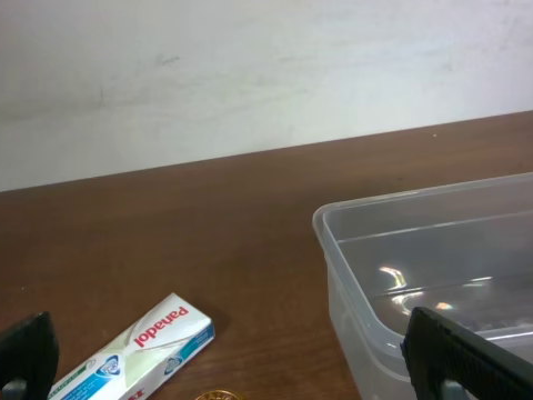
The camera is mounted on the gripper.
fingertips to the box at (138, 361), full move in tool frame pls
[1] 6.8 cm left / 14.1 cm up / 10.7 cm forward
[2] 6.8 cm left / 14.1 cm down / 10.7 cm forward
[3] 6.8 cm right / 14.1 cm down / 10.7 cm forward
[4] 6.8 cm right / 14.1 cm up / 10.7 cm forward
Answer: 2
